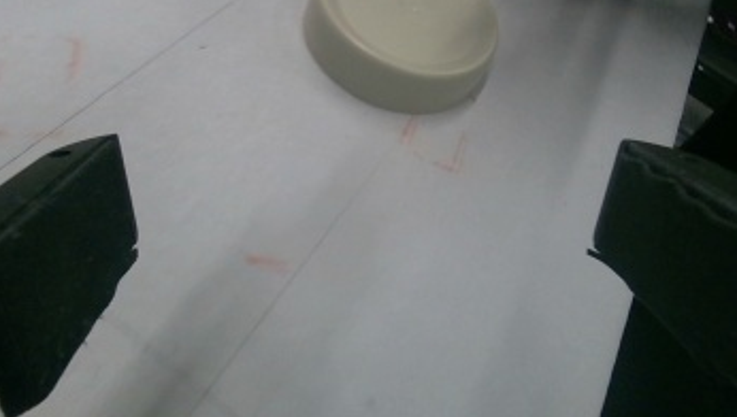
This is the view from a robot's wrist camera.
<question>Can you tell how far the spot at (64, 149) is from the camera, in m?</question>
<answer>~0.074 metres.</answer>
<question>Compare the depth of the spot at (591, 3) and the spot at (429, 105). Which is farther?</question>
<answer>The spot at (591, 3).</answer>
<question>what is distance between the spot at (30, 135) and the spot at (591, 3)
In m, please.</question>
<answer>~0.289 metres.</answer>
